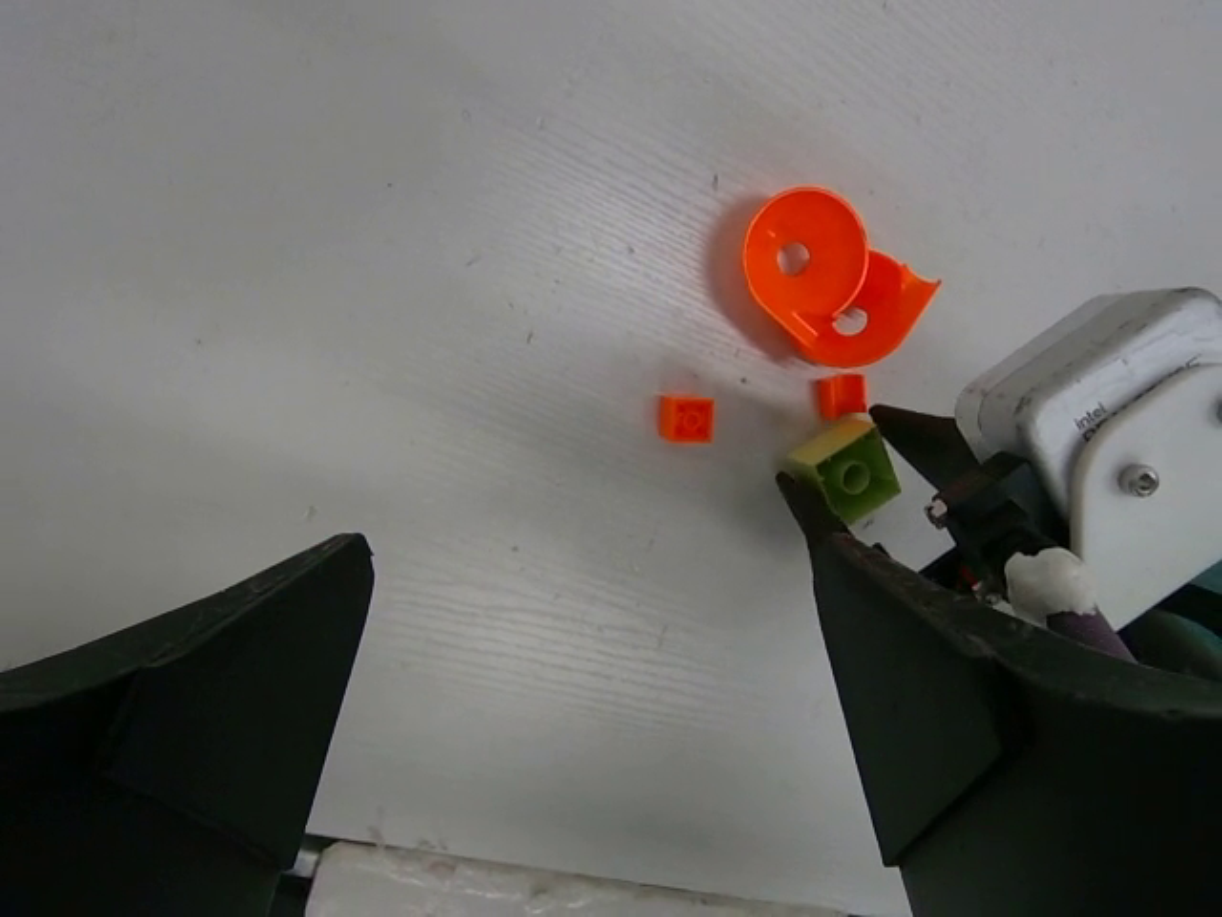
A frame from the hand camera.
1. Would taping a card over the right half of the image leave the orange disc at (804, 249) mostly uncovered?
No.
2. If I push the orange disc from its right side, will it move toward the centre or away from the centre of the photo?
Toward the centre.
